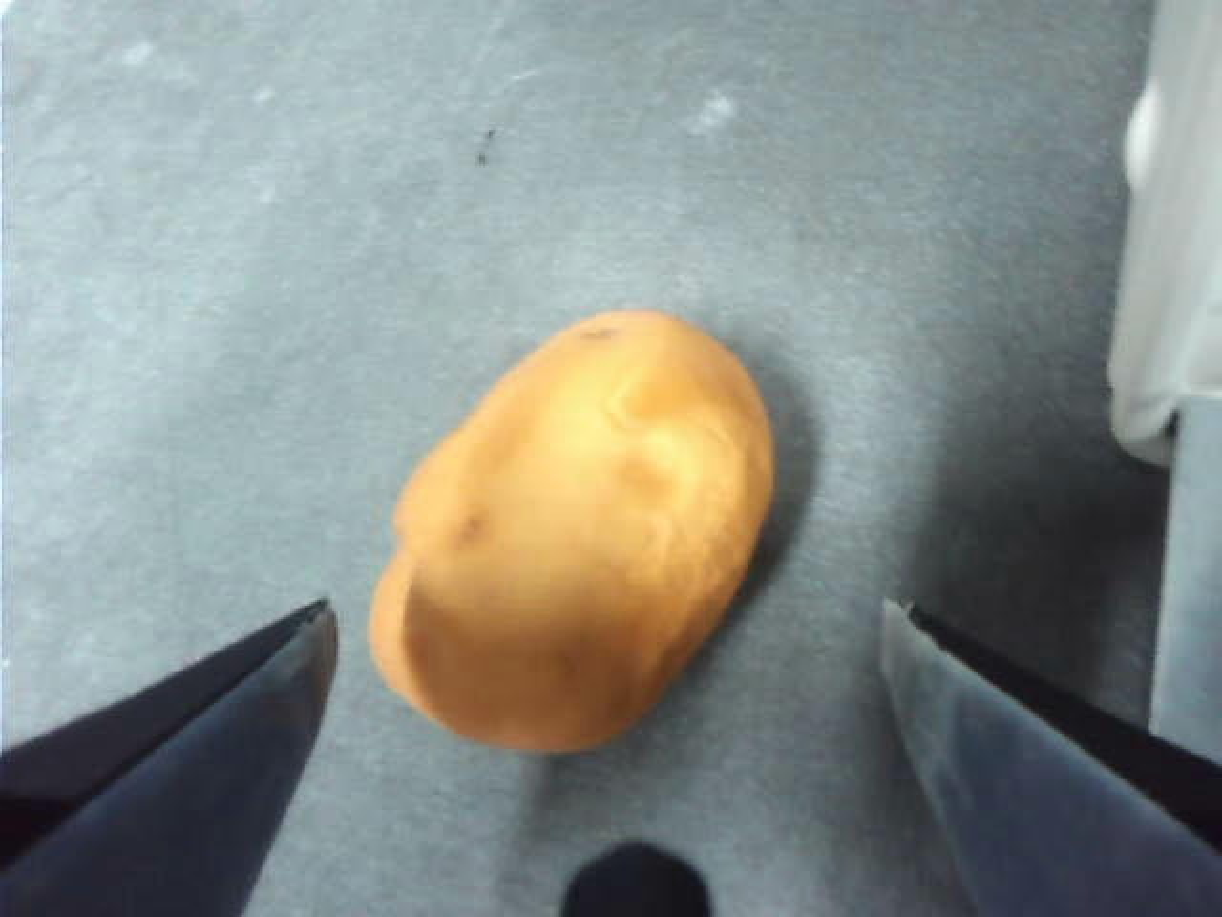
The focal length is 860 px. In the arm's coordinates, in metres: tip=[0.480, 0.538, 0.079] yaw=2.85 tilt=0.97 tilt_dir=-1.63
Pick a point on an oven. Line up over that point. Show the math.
Oven: at (1188, 247)
Where the gripper would land: (625, 622)
Gap right in the picture ~ 0.087 m
Gap up in the picture ~ 0.039 m
Picture right, in the arm's axes = (cos(yaw), sin(yaw)) = (cos(2.85), sin(2.85)) = (-0.958, 0.287)
Picture up, in the arm's axes = (-sin(yaw), cos(yaw)) = (-0.287, -0.958)
Move = gap right * picture right + gap up * picture up = 0.087 * (-0.958, 0.287) + 0.039 * (-0.287, -0.958) = (-0.095, -0.012) m
New position = tip + move = (0.480, 0.538) + (-0.095, -0.012) = (0.385, 0.526) m
Length of the move = sqrt((-0.095)**2 + (-0.012)**2) = 0.096 m
Lined up already (within 0.02 m)? 0.096 >= 0.02, so no
